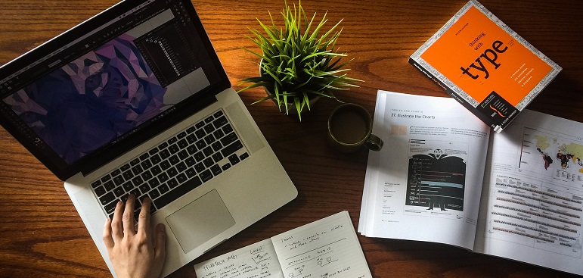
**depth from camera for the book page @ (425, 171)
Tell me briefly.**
In this image, the depth of the book page @ (425, 171) is roughly 1.197 meters.

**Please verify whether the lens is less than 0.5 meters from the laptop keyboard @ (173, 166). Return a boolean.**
False

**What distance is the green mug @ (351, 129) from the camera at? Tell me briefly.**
The camera is separated from the green mug @ (351, 129) by 1.172 meters.

